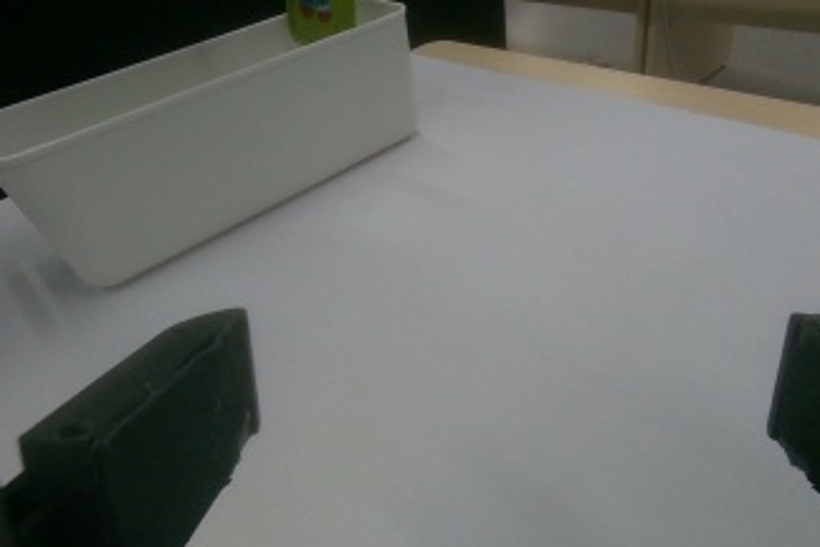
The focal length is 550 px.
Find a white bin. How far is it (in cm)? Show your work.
Position in the image: (180, 140)
Edges: (22, 211), (408, 50)
Span in pixels = √((408 - 22)² + (211 - 50)²) = 418 px
Real span ≈ 25.7 cm
Distance from the camera = focal length × real span / span in pixels = 550 × 25.7 / 418 = 33.8 cm
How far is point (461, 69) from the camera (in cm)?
54.5
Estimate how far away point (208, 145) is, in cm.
33.3
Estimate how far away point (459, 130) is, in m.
0.442
